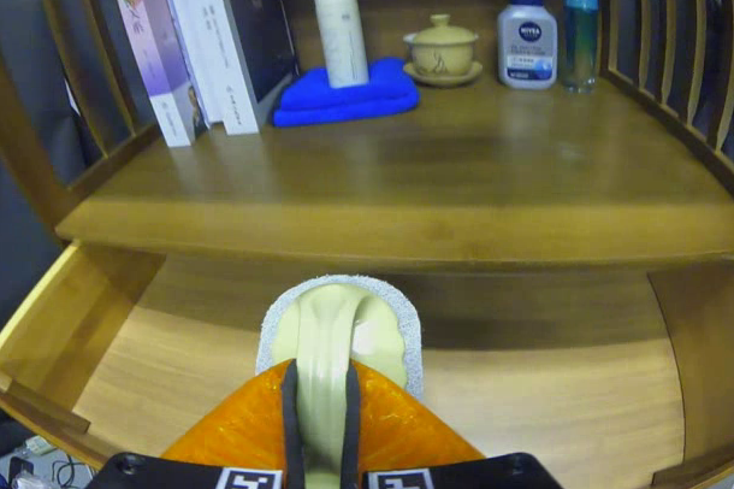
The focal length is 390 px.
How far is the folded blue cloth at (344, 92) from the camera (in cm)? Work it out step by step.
Real size ≈ 12.8 cm
Opposite edges: (277, 103), (414, 82)
Size in pixels = √((414 − 277)² + (103 − 82)²) = 139 px
Distance from the camera = focal length × real size ÷ size in pixels = 390 × 12.8 ÷ 139 = 35.9 cm
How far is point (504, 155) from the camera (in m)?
0.255
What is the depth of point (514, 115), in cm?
31.1
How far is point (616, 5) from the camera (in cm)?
28.7
